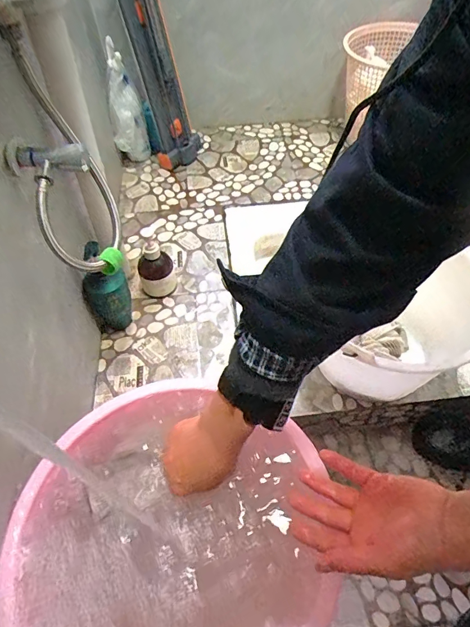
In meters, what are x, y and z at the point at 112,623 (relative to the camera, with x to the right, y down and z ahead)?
(-0.109, 0.276, 0.363)

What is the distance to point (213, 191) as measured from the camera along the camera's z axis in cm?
106.2

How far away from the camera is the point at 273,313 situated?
1.089 ft

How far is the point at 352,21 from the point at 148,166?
2.211 ft

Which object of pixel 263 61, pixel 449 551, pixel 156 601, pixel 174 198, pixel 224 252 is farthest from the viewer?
pixel 263 61

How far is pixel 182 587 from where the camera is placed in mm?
379

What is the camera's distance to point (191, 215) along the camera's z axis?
1002 mm

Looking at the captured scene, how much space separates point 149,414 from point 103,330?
34.6 cm

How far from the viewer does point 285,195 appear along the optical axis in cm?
105.3

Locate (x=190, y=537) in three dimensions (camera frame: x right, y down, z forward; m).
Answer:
(-0.045, 0.223, 0.404)

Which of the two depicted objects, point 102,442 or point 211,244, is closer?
point 102,442

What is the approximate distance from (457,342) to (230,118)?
931 millimetres

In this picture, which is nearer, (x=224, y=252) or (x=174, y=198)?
(x=224, y=252)

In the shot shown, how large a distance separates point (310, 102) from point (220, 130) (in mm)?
287

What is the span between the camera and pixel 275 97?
1.225 m

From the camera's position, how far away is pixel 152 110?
1085 millimetres

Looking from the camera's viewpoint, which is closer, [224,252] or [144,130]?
[224,252]

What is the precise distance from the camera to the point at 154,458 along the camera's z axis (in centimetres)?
46.6

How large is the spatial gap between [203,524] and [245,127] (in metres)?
1.140

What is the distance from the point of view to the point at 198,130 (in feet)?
3.889

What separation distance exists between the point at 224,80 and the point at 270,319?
3.507 feet

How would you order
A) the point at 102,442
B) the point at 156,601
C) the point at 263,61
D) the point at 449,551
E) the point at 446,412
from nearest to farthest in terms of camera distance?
the point at 449,551, the point at 156,601, the point at 102,442, the point at 446,412, the point at 263,61

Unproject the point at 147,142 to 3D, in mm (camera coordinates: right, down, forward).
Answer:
(-247, -480, 1119)
